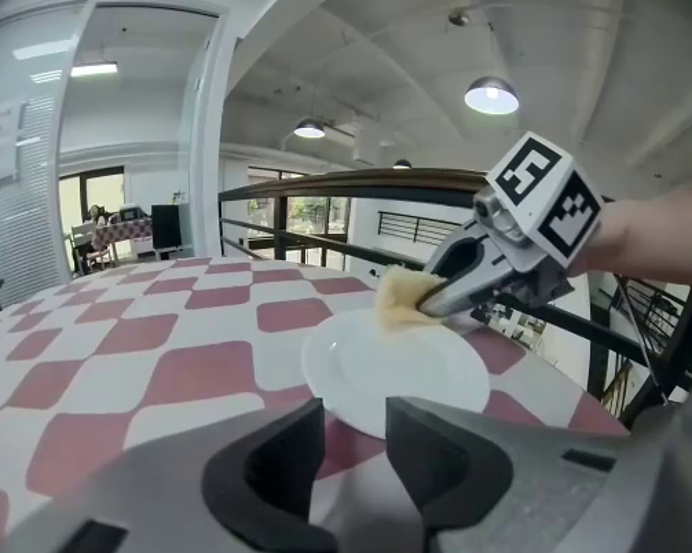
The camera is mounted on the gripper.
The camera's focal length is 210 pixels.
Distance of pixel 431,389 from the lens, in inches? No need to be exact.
5 in.
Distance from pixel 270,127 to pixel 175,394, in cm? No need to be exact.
524 cm.
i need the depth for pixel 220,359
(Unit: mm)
152 mm.
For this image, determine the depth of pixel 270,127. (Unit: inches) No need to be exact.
153 in.
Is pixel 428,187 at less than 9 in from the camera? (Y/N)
N.
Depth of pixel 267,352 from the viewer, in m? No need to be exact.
0.17 m.
